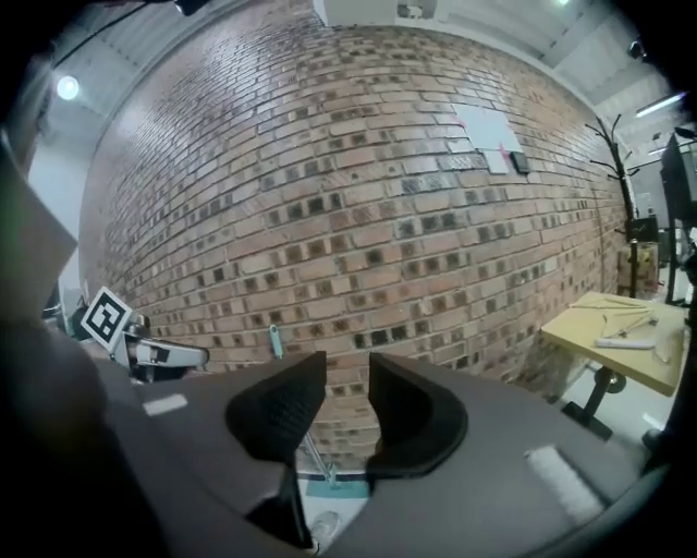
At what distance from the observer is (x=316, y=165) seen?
443 mm

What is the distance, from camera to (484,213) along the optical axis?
0.422m

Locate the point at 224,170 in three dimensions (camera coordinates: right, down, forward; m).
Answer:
(-0.459, -0.381, 0.460)

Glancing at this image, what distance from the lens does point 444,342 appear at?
18.26 inches

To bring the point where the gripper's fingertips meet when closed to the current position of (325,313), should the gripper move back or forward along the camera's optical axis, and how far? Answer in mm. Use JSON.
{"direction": "forward", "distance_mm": 371}

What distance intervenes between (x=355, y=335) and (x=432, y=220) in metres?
0.410

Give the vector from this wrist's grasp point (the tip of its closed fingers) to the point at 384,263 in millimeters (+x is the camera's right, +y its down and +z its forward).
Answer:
(108, -83, 349)

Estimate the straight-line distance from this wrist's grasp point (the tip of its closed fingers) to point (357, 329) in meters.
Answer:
0.388

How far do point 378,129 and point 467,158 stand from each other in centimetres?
31.2

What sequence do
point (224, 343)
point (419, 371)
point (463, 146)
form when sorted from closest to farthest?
point (419, 371) → point (463, 146) → point (224, 343)

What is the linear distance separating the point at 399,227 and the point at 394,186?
12.1 centimetres

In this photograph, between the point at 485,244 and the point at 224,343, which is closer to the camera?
the point at 485,244

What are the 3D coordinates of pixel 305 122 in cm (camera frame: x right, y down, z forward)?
(-14.8, -51.4, 43.1)

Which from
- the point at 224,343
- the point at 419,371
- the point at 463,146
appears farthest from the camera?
the point at 224,343

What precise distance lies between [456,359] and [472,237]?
40.7 centimetres

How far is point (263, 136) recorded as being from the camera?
1.452 feet

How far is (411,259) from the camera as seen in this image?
45.1cm

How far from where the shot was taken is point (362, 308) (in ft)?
1.540

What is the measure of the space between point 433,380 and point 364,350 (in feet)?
1.520

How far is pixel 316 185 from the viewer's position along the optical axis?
1.473ft

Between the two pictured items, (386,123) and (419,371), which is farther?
(386,123)

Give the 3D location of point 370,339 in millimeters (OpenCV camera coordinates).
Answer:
(66, 200, 476)

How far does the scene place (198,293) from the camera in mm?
504

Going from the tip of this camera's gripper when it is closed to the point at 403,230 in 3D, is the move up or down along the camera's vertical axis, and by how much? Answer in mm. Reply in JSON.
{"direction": "up", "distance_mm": 176}

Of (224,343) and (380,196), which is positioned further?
(224,343)

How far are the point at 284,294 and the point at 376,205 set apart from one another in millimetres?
379

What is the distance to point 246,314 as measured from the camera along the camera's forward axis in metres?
0.495
